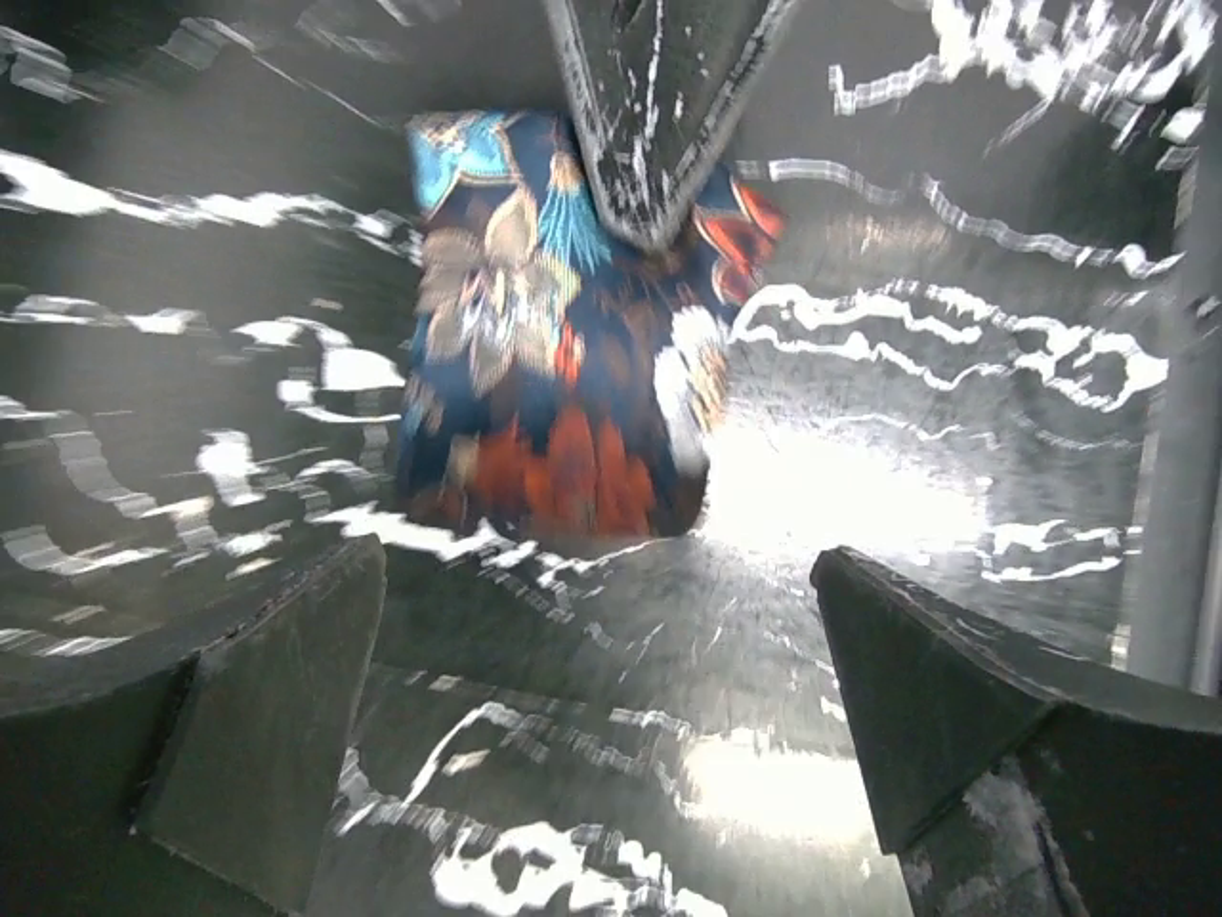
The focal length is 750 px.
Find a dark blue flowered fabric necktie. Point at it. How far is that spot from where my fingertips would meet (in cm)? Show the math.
Where the fingertips would meet: pixel (604, 562), depth ≈ 14.9 cm
Dark blue flowered fabric necktie: pixel (566, 373), depth ≈ 13.5 cm
Forward = object depth - fingertip depth = 13.5 - 14.9 = -1.4 cm
Right of the fingertips ≈ -0.7 cm
Down from the fingertips ≈ -3.6 cm
Straight-line distance = √(forward² + right² + down²) = √((-1.4)² + (-0.7)² + (-3.6)²) = 3.9 cm
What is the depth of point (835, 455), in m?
0.24
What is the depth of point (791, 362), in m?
0.24
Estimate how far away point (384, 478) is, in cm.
22.9
